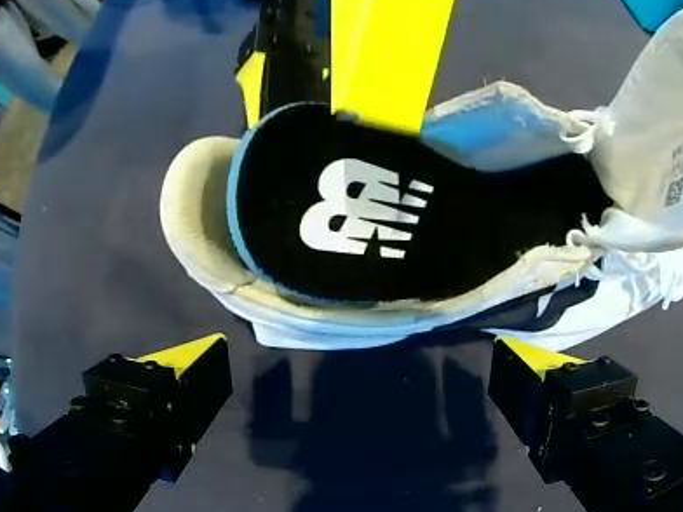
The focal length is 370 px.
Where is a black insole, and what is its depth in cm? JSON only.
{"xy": [408, 225], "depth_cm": 12.9}
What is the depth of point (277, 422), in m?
0.18
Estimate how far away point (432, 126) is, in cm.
12.7
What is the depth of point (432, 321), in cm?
11.2
